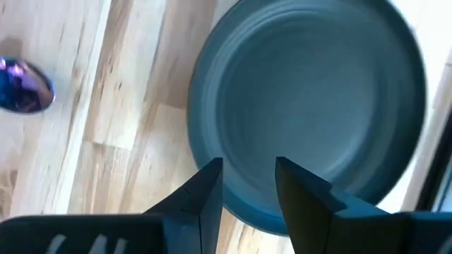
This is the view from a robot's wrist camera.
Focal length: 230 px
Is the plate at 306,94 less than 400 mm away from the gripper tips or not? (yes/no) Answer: Yes.
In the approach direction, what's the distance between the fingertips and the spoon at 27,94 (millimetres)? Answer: 80 mm.
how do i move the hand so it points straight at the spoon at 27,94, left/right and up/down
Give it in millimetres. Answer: 170 mm to the left / 18 mm up.
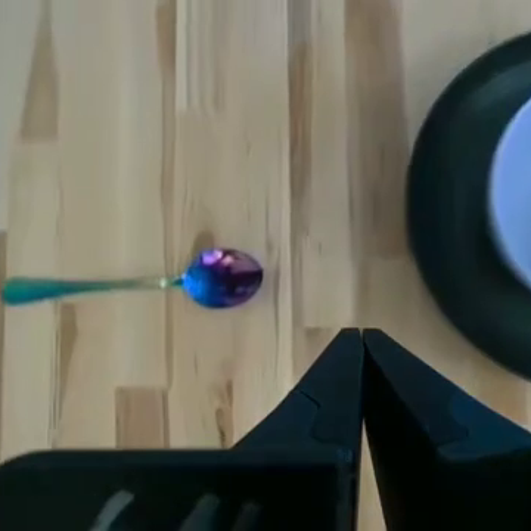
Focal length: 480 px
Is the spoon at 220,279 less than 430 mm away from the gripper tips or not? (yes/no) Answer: Yes.
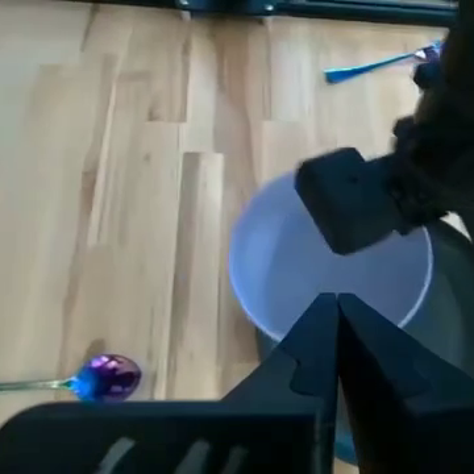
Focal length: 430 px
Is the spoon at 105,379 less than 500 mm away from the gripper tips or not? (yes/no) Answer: Yes.
